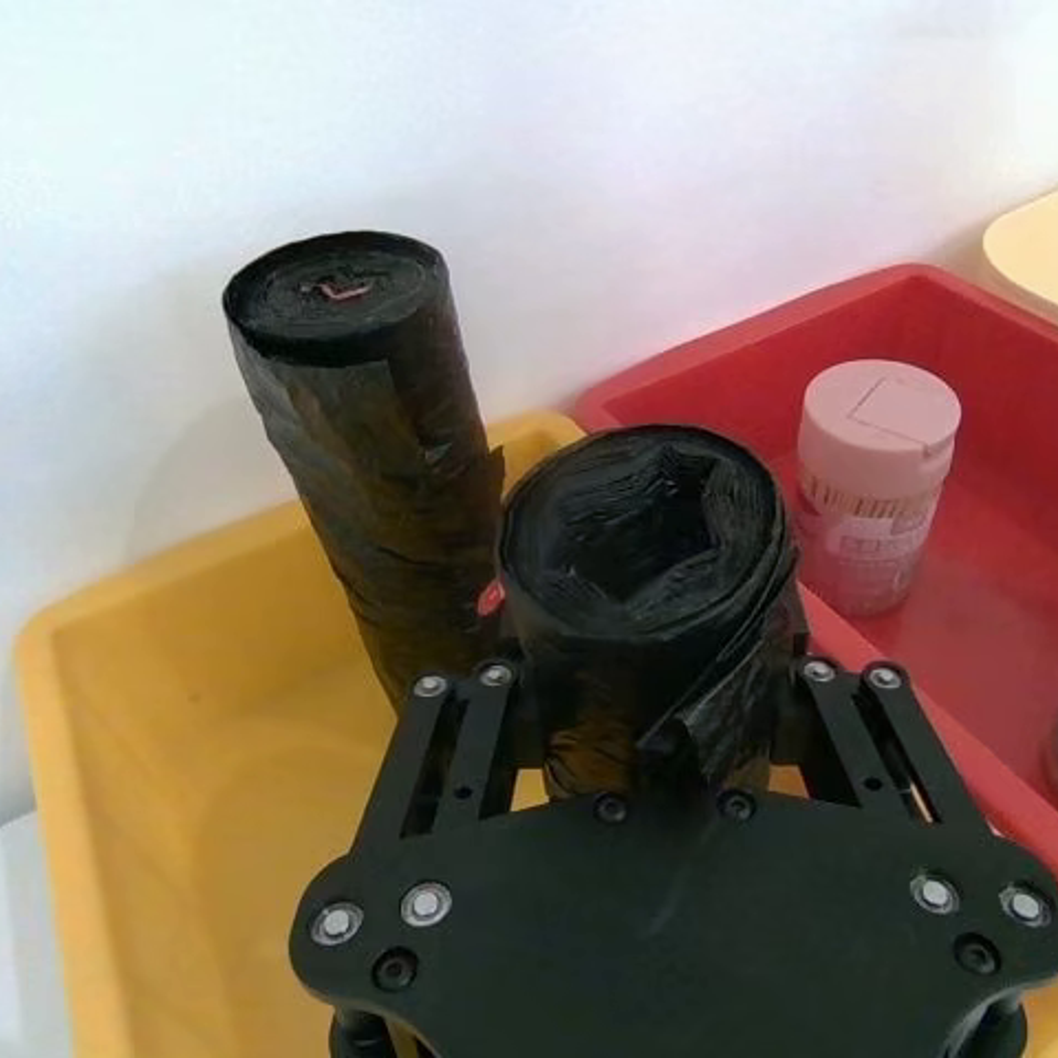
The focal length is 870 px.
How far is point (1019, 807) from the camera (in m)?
0.197
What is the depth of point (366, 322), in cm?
17.2
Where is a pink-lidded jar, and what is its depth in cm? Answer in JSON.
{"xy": [880, 419], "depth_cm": 28.0}
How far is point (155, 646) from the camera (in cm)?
26.8
